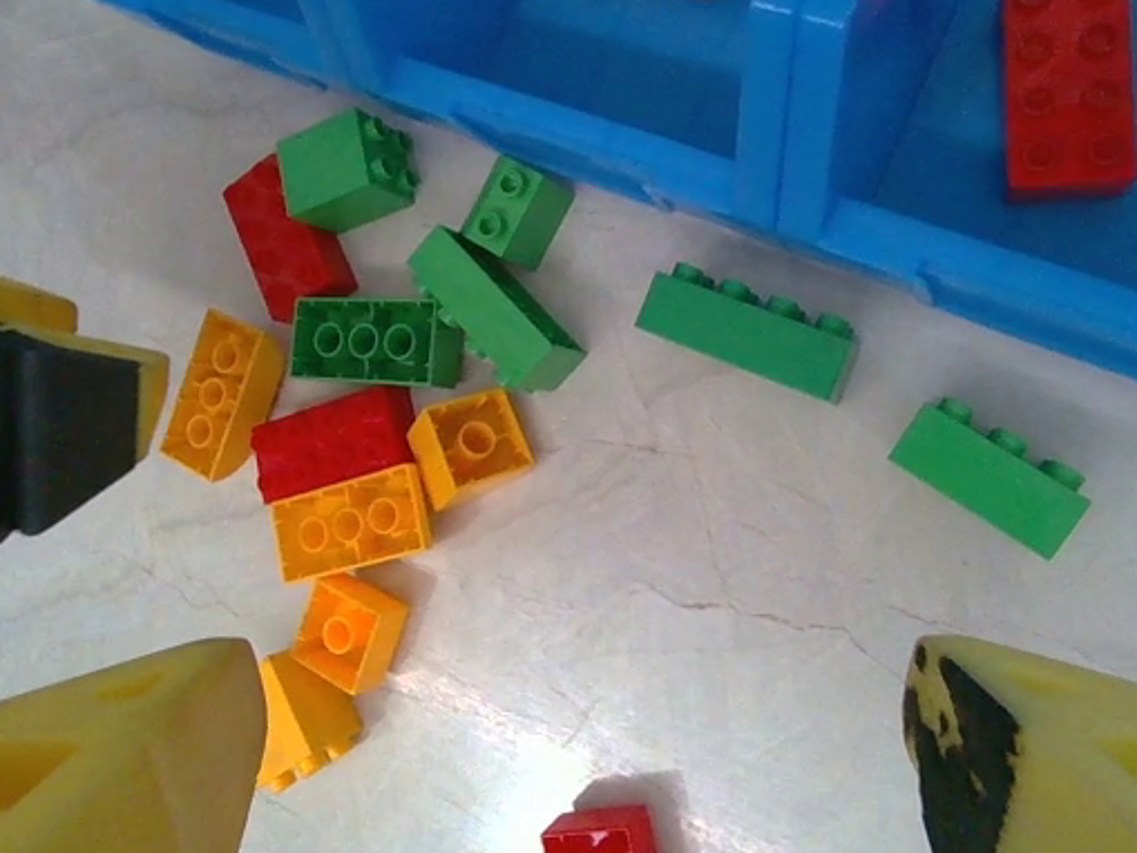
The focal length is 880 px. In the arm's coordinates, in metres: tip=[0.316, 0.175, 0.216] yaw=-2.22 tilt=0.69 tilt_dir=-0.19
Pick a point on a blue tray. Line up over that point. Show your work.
Blue tray: pixel (814, 106)
Spot straight below the gripper: (797, 550)
Gap right in the picture ≈ 0.019 m
Gap up in the picture ≈ 0.106 m
Picture right, in the arm's axes = (cos(yaw), sin(yaw)) = (cos(-2.22), sin(-2.22)) = (-0.605, -0.797)
Picture up, in the arm's axes = (-sin(yaw), cos(yaw)) = (0.797, -0.605)
Move = gap right × picture right + gap up × picture up = 0.019 × (-0.605, -0.797) + 0.106 × (0.797, -0.605) = (0.073, -0.079) m
New position = tip + move = (0.316, 0.175) + (0.073, -0.079) = (0.389, 0.096) m
Length of the move = √(0.073² + (-0.079)²) = 0.108 m
Lined up already (within 0.02 m)? 0.108 ≥ 0.02, so no
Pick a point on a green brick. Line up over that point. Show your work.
Green brick: pixel (977, 467)
Spot straight below the gripper: (797, 550)
Gap right in the picture ≈ 0.052 m
Gap up in the picture ≈ 0.024 m
Picture right, in the arm's axes = (cos(yaw), sin(yaw)) = (cos(-2.22), sin(-2.22)) = (-0.605, -0.797)
Picture up, in the arm's axes = (-sin(yaw), cos(yaw)) = (0.797, -0.605)
Move = gap right × picture right + gap up × picture up = 0.052 × (-0.605, -0.797) + 0.024 × (0.797, -0.605) = (-0.012, -0.056) m
New position = tip + move = (0.316, 0.175) + (-0.012, -0.056) = (0.304, 0.119) m
Length of the move = √((-0.012)² + (-0.056)²) = 0.057 m
Lined up already (within 0.02 m)? 0.057 ≥ 0.02, so no
